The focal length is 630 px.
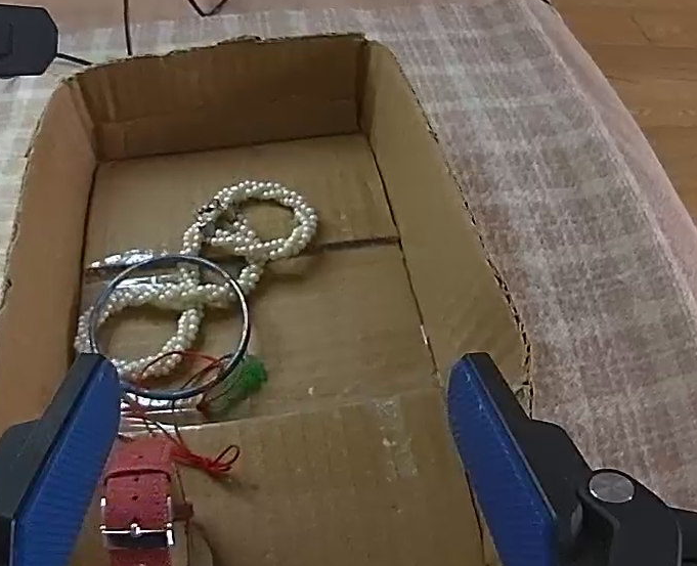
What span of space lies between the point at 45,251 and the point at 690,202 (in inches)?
32.25

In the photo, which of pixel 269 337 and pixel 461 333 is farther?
pixel 269 337

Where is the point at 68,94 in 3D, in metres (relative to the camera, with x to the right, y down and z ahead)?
(-0.140, -0.093, 0.284)

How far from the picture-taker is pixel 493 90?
0.377 meters

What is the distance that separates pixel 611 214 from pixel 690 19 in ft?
3.614

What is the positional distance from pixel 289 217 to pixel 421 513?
151mm

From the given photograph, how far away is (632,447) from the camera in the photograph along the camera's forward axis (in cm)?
24.1

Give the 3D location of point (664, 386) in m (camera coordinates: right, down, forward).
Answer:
(0.140, 0.049, 0.253)

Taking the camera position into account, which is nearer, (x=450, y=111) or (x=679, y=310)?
(x=679, y=310)

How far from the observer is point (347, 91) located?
32.5cm

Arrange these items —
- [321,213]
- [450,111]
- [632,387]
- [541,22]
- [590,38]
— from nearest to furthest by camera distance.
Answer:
1. [632,387]
2. [321,213]
3. [450,111]
4. [541,22]
5. [590,38]

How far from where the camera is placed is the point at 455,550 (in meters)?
0.213

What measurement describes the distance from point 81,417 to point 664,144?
0.953m

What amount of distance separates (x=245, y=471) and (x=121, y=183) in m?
0.171

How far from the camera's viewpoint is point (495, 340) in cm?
21.7

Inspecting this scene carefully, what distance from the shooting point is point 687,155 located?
84.6 cm

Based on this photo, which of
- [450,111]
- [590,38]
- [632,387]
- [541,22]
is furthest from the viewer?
[590,38]

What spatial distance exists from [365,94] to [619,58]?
2.842ft

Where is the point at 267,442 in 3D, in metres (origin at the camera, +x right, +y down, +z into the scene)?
(-0.030, 0.061, 0.235)

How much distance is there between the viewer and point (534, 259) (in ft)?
0.974

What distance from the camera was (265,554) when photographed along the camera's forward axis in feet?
0.688

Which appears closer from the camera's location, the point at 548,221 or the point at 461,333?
the point at 461,333

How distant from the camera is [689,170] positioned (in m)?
0.826
